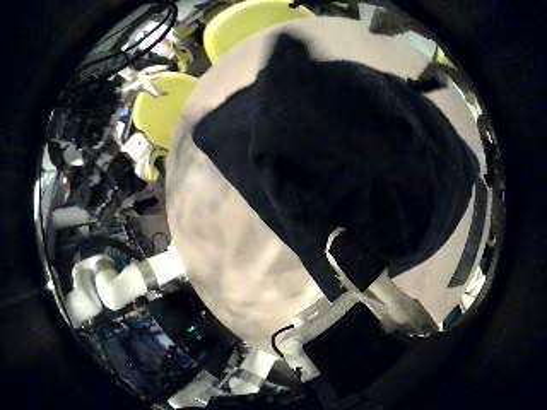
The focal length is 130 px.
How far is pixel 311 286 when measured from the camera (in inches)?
6.32

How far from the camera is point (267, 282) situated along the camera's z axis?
7.39 inches

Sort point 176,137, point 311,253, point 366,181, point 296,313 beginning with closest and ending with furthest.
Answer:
point 366,181 < point 311,253 < point 296,313 < point 176,137

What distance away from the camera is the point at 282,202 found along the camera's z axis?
0.497ft

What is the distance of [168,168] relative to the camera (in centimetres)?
26.8

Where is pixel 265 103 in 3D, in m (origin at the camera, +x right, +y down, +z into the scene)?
(-0.004, -0.132, 0.146)

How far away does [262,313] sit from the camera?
0.20 meters

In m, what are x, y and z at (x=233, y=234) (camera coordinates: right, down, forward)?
(-0.059, 0.054, 0.203)

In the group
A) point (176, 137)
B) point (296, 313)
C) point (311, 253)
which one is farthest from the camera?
point (176, 137)

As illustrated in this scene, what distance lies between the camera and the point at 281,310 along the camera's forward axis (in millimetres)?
183

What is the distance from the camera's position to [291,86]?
12.0cm

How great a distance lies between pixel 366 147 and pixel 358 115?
0.04 meters

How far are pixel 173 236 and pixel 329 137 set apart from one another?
390 millimetres

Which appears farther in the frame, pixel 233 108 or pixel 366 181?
pixel 233 108

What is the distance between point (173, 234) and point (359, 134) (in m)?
0.42

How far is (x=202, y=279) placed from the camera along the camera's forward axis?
0.834 ft

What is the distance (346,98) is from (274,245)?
0.674ft

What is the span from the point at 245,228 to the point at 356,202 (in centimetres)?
15.4

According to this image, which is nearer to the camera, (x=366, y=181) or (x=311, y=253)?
(x=366, y=181)

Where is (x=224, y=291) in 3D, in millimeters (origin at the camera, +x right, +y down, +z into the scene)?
(-94, 190, 230)

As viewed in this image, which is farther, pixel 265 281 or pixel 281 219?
pixel 265 281

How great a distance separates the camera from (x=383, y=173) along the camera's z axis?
10.8cm

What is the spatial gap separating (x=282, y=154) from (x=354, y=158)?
3.23 inches
